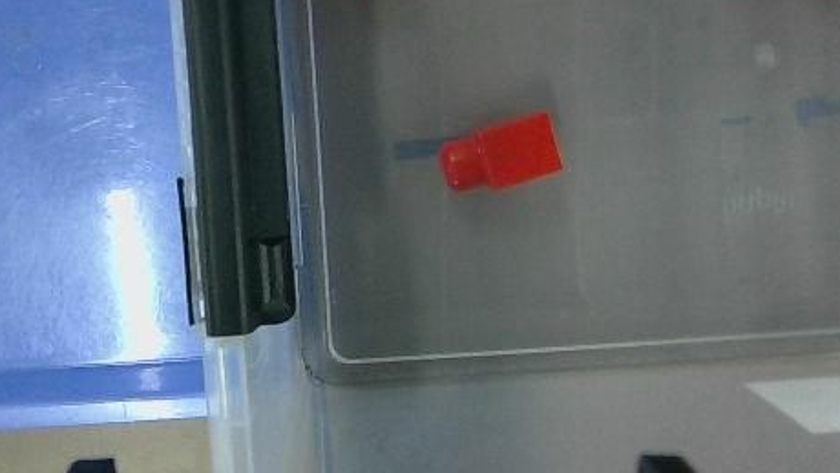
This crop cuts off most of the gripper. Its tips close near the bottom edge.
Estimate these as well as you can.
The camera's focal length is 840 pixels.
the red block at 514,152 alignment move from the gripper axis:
right 85 mm, then up 34 mm
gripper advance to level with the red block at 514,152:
264 mm
